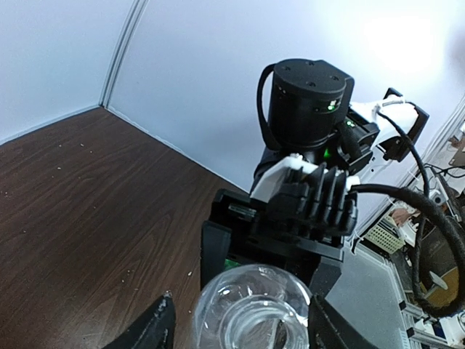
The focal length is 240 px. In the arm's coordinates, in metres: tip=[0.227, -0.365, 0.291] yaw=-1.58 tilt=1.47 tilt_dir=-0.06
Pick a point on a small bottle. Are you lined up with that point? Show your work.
Small bottle: at (252, 307)
Where the gripper would land if lowered vertically: (227, 321)
Offset right in the image ≈ 0.009 m
Offset up in the image ≈ 0.006 m
Image right, in the arm's axes = (cos(yaw), sin(yaw)) = (cos(-1.58), sin(-1.58)) = (-0.009, -1.000)
Image up, in the arm's axes = (-sin(yaw), cos(yaw)) = (1.000, -0.009)
Move = offset right * image right + offset up * image up = 0.009 * (-0.009, -1.000) + 0.006 * (1.000, -0.009) = (0.006, -0.009) m
Target = tip + move = (0.227, -0.365) + (0.006, -0.009) = (0.233, -0.374) m
Distance to move = sqrt(0.006^2 + (-0.009)^2) = 0.011 m
Lined up (within 0.02 m)? 0.011 < 0.02, so yes
